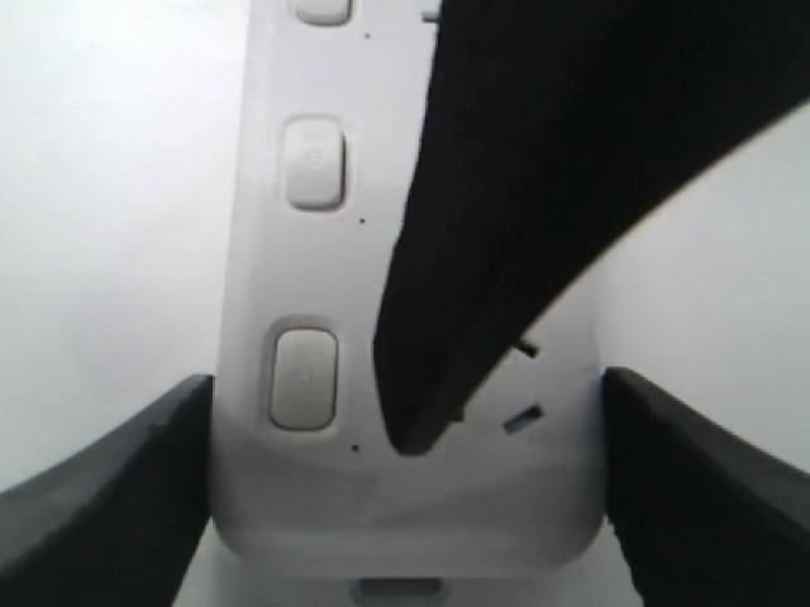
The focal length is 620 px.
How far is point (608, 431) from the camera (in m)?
0.110
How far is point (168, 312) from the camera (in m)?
0.136
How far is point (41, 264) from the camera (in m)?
0.136
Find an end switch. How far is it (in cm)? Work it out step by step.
Position in the image: (304, 377)
Edge pixels: (301, 430), (305, 329)
Size in pixels = √((305 - 301)² + (430 - 329)²) = 101 px
True size ≈ 1.7 cm
Distance from the camera = focal length × true size / size in pixels = 620 × 1.7 / 101 = 10.4 cm
